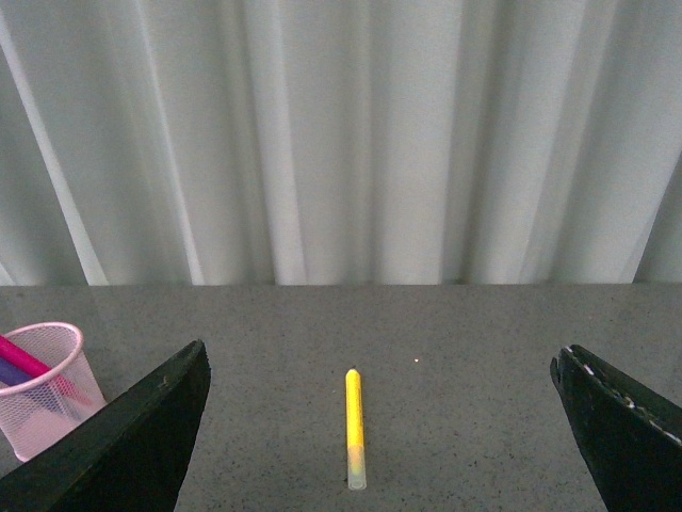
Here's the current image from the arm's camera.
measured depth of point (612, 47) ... 51cm
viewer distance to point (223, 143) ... 57cm
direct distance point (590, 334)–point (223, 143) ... 54cm
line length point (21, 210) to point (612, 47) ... 83cm
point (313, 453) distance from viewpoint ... 39cm
